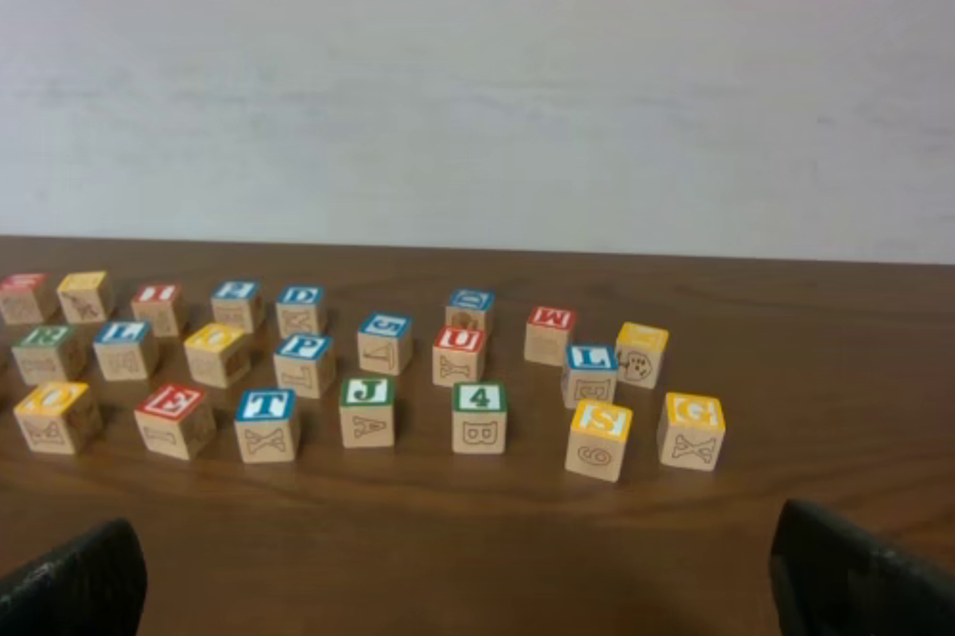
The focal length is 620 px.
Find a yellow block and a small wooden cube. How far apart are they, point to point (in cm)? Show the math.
Yellow block: at (599, 420), depth ≈ 33.9 cm
Small wooden cube: at (693, 424), depth ≈ 33.7 cm
Difference in the image plane ≈ 5.1 cm
Depth difference = 33.9 - 33.7 = 0.2 cm
Distance = sqrt(difference in the image plane^2 + depth difference^2) = sqrt(5.1^2 + 0.2^2) = 5.1 cm
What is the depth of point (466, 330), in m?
0.42
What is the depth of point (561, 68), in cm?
53.2
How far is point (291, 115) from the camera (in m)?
0.57
